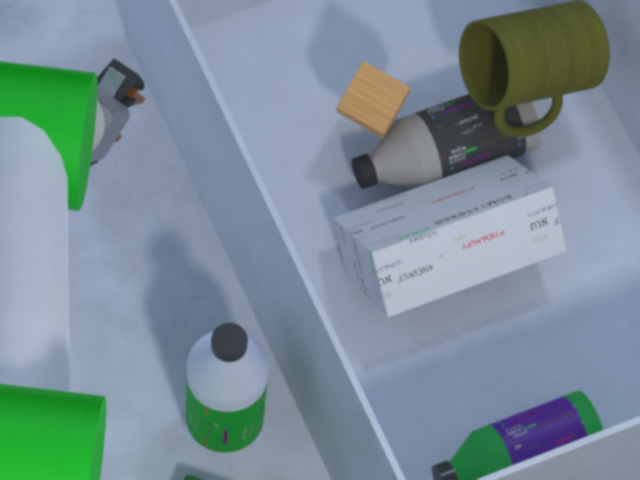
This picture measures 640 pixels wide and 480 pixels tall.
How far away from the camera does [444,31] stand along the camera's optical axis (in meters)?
2.544

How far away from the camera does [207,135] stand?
2.328 metres

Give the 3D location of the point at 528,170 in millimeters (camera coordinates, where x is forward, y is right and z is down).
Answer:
(2388, 185, -62)

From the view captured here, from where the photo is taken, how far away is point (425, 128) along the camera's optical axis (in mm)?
2413

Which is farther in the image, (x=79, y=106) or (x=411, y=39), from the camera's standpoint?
(x=411, y=39)

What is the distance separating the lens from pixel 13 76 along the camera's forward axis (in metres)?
1.908

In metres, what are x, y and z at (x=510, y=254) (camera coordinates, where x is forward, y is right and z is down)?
(2.349, 0.167, 0.013)

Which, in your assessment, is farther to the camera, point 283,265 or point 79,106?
point 283,265

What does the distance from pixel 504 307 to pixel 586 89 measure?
209 mm

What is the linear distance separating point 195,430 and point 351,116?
31.6 cm

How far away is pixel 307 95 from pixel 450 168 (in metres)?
0.169

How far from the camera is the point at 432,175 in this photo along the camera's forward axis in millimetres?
2417

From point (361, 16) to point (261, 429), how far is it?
0.443 m

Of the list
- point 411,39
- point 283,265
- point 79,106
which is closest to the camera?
point 79,106

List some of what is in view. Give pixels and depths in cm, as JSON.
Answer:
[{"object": "bottle", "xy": [443, 144], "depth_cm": 241.1}, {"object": "box", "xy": [450, 235], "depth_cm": 232.4}]

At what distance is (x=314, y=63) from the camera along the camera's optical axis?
8.266ft

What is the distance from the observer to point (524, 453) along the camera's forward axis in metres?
2.286

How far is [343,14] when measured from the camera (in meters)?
2.546
